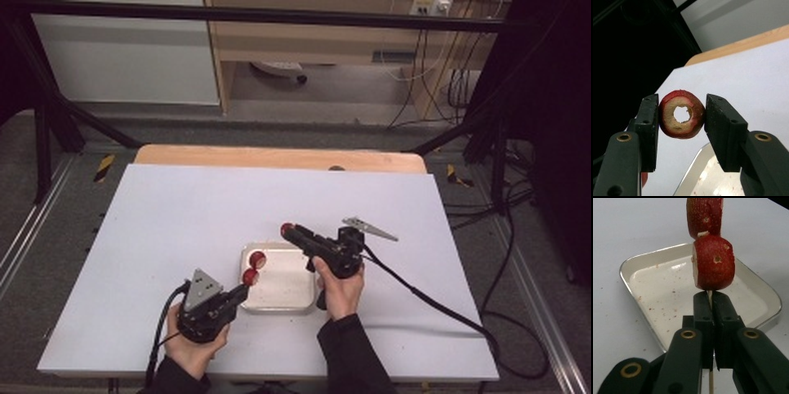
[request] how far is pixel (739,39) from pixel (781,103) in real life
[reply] 62.1 inches
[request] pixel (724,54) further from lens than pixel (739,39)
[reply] no
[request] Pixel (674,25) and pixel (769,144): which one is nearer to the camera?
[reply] pixel (769,144)
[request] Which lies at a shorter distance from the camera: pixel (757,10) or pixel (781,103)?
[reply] pixel (781,103)
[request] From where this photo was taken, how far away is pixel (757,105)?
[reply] 10.8 inches
